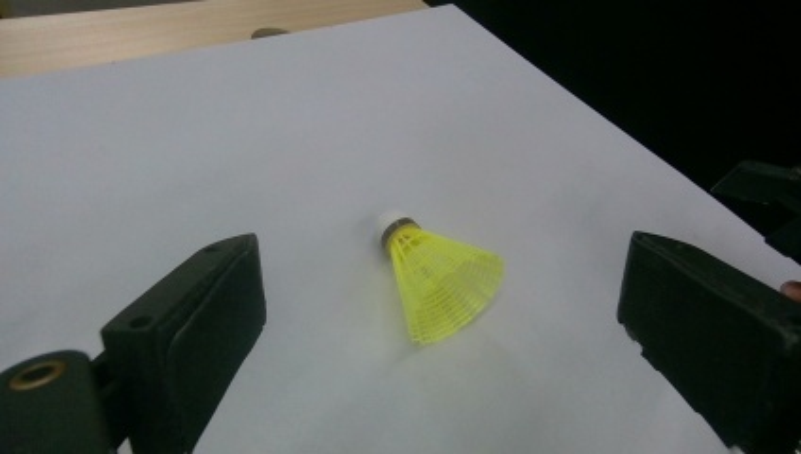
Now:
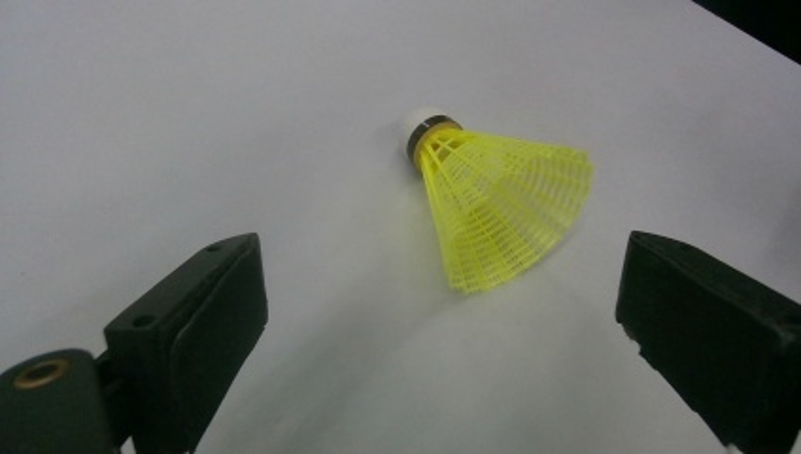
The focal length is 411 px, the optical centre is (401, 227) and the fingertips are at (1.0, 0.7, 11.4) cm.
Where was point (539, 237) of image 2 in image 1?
[472, 303]
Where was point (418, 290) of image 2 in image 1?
[388, 343]
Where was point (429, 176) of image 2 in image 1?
[397, 264]
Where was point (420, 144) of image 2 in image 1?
[390, 238]
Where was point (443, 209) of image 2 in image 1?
[405, 282]
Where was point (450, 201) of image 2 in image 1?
[411, 277]
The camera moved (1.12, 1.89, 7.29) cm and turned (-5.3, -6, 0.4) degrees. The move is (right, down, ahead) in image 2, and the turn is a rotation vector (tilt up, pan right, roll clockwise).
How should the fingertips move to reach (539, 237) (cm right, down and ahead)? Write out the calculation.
Same point in image 1: (472, 303)
Lens distortion: small
Without the rotation = (472, 303) rotated by (5.3, 6, -0.4) degrees = (517, 265)
Shift in y = 265 − 237 = 28 px
Pixels from centre = 265 − 227 = 38 px
Depth = (focal length × move down − pixels from centre × move ahead) ÷ shift = (411 × 1.89 − 38 × 7.29) ÷ 28 = (776.79 − 277.02) ÷ 28 = 499.77 ÷ 28 = 17.8 cm
Right of the camera = (x − centre x) × depth ÷ focal length = (539 − 401) × 17.8 ÷ 411 = 6.0 cm
Down from the camera = (y − centre y) × depth ÷ focal length = (237 − 227) × 17.8 ÷ 411 = 0.4 cm
From the fingertips = (right, down, depth) − fingertips = (6.0, 0.4, 17.8) − (1.0, 0.7, 11.4) = (5.0, -0.3, 6.4) cm
Would closing now pinch that exact spot? no
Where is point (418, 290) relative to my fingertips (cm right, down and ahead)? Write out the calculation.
Same point in image 1: (388, 343)
Lens distortion: small
Without the rotation = (388, 343) rotated by (5.3, 6, -0.4) degrees = (432, 303)
Shift in x = 432 − 418 = 14 px
Pixels from centre = 432 − 401 = 31 px
Depth = (focal length × move right − pixels from centre × move ahead) ÷ shift = (411 × 1.12 − 31 × 7.29) ÷ 14 = (460.32 − 225.99) ÷ 14 = 234.33 ÷ 14 = 16.7 cm
Right of the camera = (x − centre x) × depth ÷ focal length = (418 − 401) × 16.7 ÷ 411 = 0.7 cm
Down from the camera = (y − centre y) × depth ÷ focal length = (290 − 227) × 16.7 ÷ 411 = 2.6 cm
From the fingertips = (right, down, depth) − fingertips = (0.7, 2.6, 16.7) − (1.0, 0.7, 11.4) = (-0.3, 1.9, 5.3) cm
Would closing now pinch that exact spot? no
